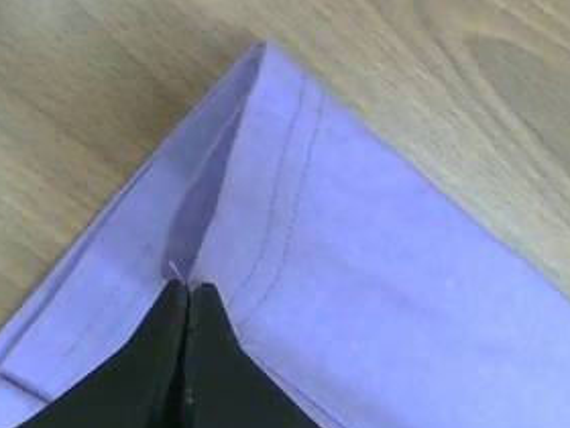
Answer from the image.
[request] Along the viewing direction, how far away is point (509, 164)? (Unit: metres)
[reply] Looks like 0.237 m.
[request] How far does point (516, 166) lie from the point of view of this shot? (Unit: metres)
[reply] 0.237 m, roughly.
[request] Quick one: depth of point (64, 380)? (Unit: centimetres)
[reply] About 22.3 cm from the camera.
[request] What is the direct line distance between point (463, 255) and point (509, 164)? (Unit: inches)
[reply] About 1.2 in, straight-line.
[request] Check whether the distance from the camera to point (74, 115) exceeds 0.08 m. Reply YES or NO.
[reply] YES
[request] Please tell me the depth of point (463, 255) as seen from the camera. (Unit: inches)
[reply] It's 9.4 in away.
